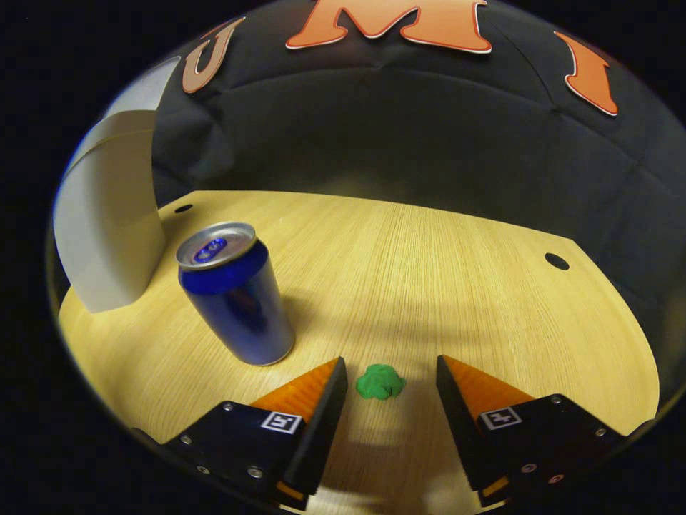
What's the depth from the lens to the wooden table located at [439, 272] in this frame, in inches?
10.0 inches

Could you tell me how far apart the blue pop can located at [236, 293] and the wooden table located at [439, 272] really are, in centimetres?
22.5 centimetres

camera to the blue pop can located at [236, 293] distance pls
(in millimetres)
108 millimetres

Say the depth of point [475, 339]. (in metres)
0.169 metres

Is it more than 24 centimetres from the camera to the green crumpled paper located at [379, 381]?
No

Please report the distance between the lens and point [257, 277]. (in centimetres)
11.7 centimetres

